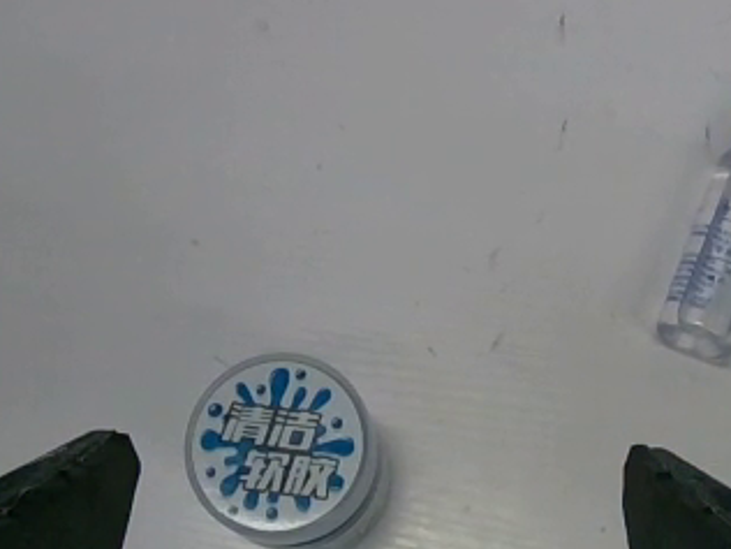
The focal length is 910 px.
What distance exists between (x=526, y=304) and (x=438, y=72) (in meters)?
0.121

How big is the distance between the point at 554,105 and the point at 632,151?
4.2cm

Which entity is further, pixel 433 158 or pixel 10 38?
pixel 10 38

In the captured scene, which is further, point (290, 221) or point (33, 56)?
point (33, 56)

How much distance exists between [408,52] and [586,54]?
8.3cm

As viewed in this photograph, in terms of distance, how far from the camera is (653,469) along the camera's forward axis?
127mm

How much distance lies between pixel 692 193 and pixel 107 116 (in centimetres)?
27.1

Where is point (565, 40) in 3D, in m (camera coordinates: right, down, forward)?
(0.094, -0.108, 0.430)

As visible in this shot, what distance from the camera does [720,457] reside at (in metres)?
0.349

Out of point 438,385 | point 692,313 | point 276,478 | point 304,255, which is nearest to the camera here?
point 276,478

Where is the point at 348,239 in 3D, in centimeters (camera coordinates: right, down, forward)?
(-0.7, -1.5, 40.4)

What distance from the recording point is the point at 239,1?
0.459 m

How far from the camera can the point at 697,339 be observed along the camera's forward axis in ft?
1.168

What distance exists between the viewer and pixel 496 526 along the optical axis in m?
0.349

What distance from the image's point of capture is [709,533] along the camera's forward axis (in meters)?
0.102

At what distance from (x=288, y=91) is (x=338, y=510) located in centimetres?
21.7

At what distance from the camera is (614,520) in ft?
1.131

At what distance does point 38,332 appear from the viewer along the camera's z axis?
1.324ft

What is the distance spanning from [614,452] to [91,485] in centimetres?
26.5

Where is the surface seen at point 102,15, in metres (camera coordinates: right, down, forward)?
(-0.129, -0.126, 0.465)

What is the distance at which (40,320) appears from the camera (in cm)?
40.6

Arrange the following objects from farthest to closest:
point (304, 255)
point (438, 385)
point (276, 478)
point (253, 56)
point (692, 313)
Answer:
point (253, 56), point (304, 255), point (438, 385), point (692, 313), point (276, 478)

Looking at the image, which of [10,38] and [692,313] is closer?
[692,313]
